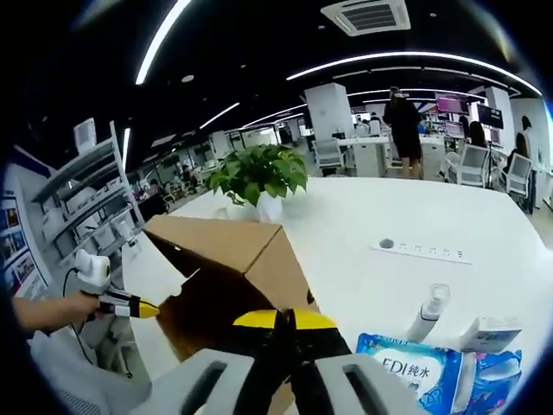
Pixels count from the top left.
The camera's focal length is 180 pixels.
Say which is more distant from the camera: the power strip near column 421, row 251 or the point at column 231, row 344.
the power strip near column 421, row 251
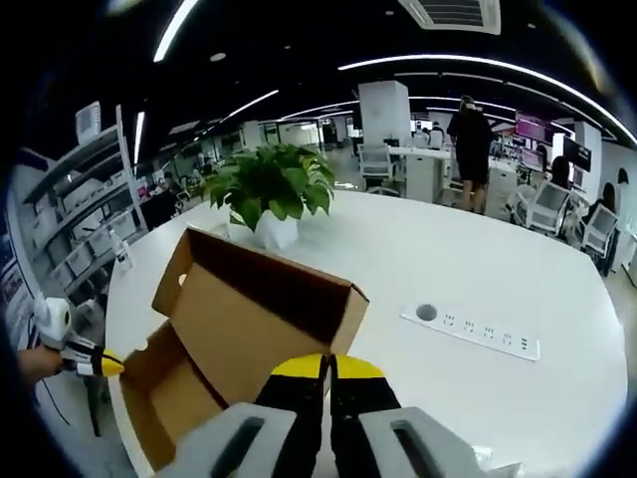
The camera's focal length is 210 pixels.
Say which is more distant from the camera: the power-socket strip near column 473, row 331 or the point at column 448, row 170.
the point at column 448, row 170
